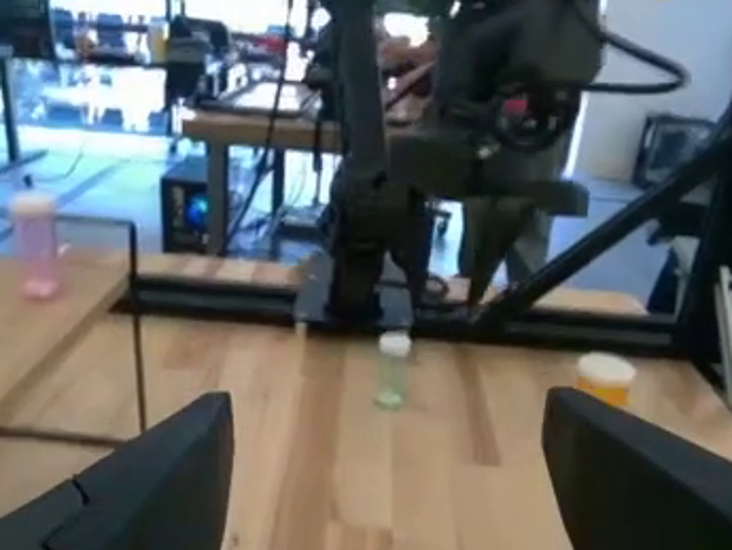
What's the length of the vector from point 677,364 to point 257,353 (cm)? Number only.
44.8
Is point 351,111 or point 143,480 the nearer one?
point 143,480
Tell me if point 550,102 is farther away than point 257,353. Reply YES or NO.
NO
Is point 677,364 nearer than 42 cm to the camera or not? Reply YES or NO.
NO
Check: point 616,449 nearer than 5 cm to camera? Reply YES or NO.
NO
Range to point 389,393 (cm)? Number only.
62.3
